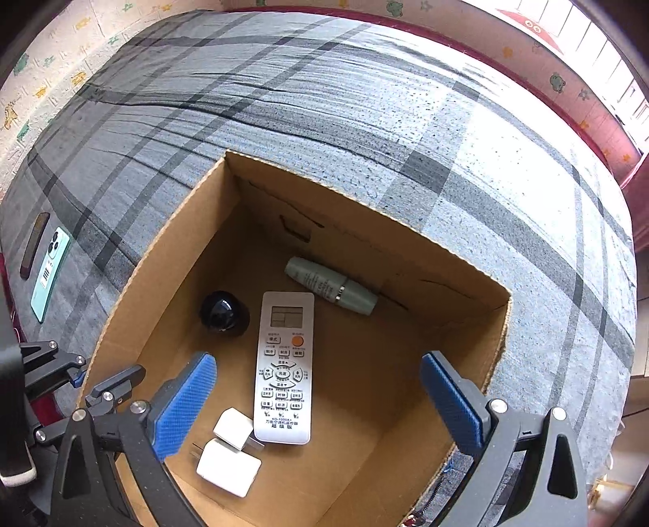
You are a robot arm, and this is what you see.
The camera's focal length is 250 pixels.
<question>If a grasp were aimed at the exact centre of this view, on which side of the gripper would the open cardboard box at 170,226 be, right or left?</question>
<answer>Left</answer>
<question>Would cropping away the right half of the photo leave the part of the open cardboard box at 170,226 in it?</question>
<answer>Yes</answer>
